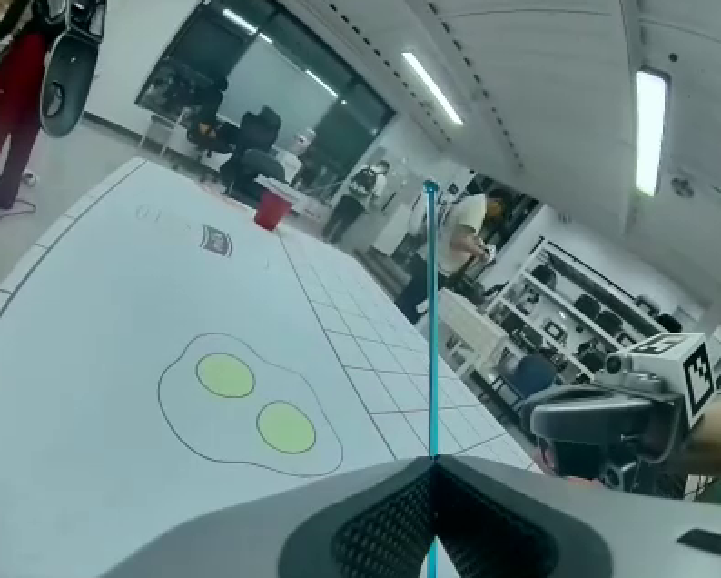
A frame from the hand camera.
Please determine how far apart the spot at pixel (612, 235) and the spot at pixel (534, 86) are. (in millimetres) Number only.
2214
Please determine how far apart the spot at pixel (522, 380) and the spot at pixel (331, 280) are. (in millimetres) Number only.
2767
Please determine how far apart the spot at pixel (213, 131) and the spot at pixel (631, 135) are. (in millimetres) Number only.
4430
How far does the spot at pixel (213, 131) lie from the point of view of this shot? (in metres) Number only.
3.289
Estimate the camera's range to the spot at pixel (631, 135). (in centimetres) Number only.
139.1
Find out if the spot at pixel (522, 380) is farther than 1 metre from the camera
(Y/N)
Y
